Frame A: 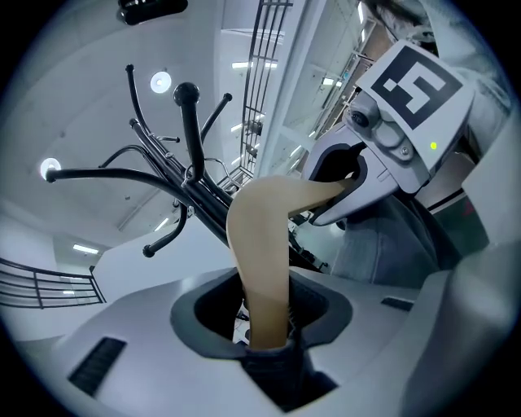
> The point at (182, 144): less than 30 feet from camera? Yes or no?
Yes.
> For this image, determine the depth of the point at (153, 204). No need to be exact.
14 feet.
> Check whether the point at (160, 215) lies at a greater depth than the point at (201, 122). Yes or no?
Yes.
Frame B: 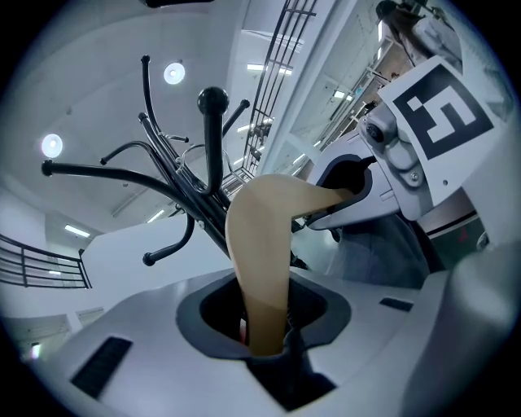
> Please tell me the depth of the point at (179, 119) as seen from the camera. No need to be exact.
11 feet.
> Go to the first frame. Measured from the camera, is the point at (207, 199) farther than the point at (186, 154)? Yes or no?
No.
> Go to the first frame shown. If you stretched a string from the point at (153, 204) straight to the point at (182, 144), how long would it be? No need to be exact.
9 feet.
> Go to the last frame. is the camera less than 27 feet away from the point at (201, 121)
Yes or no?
Yes.
